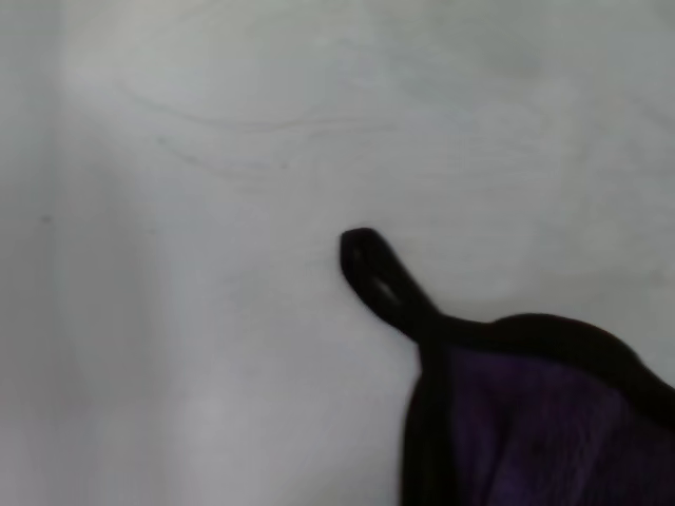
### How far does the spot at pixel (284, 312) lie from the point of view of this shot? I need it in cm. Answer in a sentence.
From the viewpoint of this photo, the spot at pixel (284, 312) is 21.9 cm away.

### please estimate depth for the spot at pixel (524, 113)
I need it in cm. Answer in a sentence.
The distance from the camera to the spot at pixel (524, 113) is 23.3 cm.

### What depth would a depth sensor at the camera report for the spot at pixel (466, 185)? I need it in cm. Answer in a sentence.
In camera coordinates, the spot at pixel (466, 185) has a depth of 22.8 cm.

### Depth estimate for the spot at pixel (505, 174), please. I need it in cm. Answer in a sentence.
Relative to the camera, the spot at pixel (505, 174) sits at a depth of 22.9 cm.

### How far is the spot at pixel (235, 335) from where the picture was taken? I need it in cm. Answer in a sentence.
Seen from the camera, the spot at pixel (235, 335) lies at a depth of 21.7 cm.

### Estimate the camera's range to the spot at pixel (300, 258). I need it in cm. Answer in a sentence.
The spot at pixel (300, 258) lies at roughly 22.3 cm from the camera.

